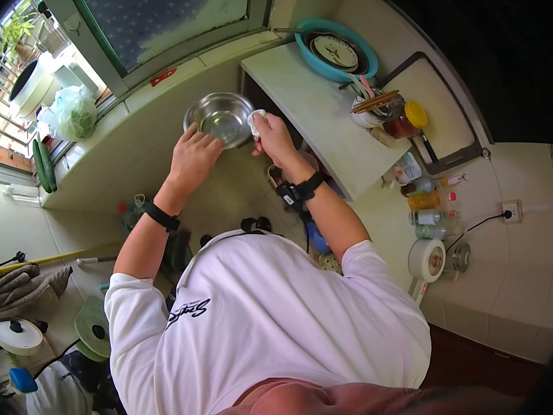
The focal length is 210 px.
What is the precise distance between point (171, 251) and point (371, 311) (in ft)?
3.98

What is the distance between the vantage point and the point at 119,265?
287 mm

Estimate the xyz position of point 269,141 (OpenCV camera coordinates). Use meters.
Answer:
(-0.012, -0.129, 0.405)

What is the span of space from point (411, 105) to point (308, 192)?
19.76 inches

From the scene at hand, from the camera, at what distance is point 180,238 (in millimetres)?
1232

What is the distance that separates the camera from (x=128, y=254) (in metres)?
0.29

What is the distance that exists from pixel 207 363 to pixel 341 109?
747 mm

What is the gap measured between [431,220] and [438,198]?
0.313 feet

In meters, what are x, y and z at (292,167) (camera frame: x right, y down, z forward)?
(0.031, -0.077, 0.405)

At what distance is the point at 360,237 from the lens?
39.8 cm

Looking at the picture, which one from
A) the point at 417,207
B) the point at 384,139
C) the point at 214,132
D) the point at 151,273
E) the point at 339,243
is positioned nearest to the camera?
the point at 151,273

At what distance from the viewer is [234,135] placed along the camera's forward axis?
0.46 m

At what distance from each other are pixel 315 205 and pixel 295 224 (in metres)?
1.04

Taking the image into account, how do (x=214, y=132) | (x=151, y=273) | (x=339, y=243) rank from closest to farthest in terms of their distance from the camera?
(x=151, y=273), (x=339, y=243), (x=214, y=132)

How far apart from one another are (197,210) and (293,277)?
3.786 ft

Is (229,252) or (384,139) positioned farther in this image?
(384,139)

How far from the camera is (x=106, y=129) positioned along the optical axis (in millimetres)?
483

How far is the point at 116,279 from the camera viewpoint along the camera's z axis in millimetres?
266

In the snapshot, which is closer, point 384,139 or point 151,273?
point 151,273

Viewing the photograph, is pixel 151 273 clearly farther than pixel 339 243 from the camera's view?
No

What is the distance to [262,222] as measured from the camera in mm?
1389

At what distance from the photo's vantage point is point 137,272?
294 millimetres

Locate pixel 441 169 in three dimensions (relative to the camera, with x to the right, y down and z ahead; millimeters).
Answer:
(654, -153, 636)
